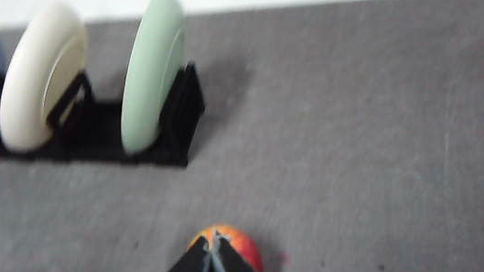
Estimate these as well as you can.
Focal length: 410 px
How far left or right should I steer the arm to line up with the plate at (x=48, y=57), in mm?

187 millimetres to the left

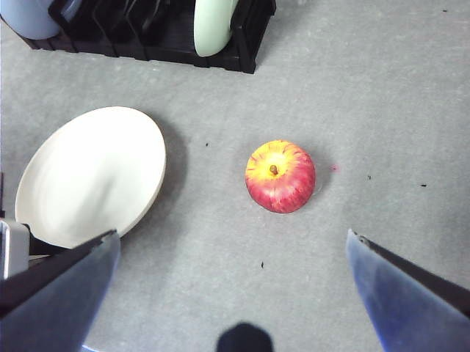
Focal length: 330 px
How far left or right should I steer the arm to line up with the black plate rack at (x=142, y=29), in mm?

139 millimetres to the left

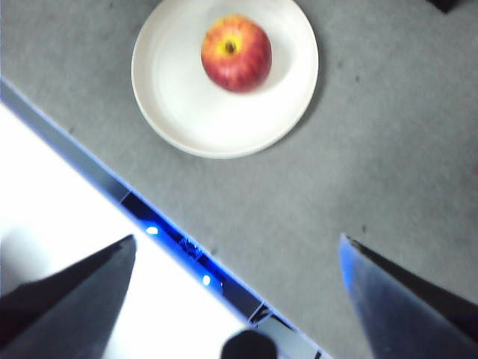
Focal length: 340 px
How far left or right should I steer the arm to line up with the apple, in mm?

8 millimetres to the left

